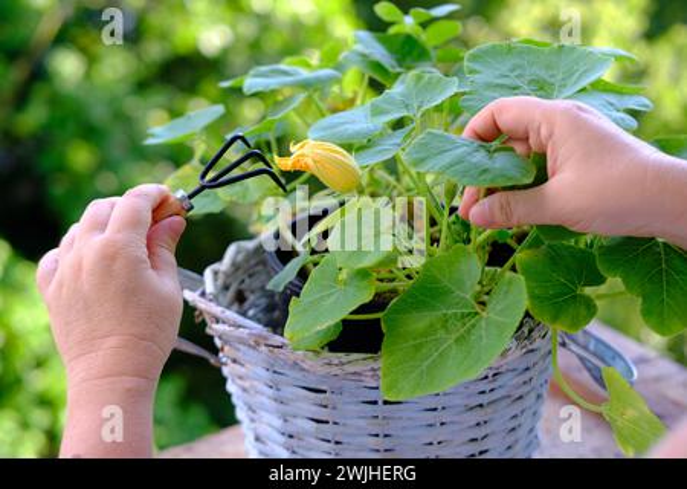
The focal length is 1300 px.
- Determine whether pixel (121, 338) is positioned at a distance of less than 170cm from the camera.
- Yes
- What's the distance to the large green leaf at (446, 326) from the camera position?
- 88cm
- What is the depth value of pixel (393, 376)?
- 87cm
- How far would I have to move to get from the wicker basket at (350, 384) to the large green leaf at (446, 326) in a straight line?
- 9cm
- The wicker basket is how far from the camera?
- 93cm
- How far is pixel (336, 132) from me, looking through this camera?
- 93cm
